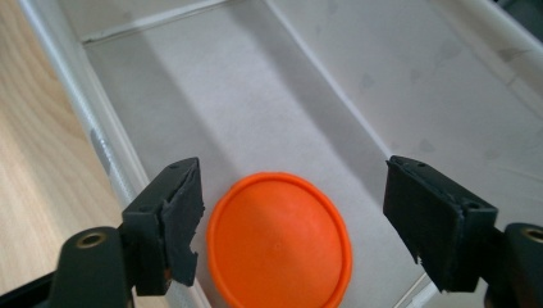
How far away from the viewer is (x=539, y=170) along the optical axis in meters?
0.230

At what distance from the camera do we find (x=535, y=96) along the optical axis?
210mm

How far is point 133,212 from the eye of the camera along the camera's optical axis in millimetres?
65

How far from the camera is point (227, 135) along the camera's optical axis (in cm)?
32.7

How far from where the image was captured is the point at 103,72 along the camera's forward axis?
33.0cm

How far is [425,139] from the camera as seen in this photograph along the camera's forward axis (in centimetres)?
30.8

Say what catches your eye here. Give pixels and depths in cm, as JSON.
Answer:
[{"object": "bin", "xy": [307, 96], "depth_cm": 36.7}, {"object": "orange disc", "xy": [279, 239], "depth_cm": 28.7}]

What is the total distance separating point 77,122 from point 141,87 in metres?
0.078

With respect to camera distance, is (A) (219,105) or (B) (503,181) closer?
(B) (503,181)

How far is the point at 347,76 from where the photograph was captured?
359 mm

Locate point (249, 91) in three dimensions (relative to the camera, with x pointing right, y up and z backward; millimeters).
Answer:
(-28, 79, -355)

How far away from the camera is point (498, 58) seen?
0.710 feet

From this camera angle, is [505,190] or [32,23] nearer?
[32,23]

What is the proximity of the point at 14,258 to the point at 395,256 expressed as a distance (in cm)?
37.0

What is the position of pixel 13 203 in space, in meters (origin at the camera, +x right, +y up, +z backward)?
(-0.244, -0.047, -0.262)

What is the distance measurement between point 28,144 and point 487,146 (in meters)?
0.452

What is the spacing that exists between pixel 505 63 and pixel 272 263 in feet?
0.860

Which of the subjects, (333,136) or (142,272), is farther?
(333,136)
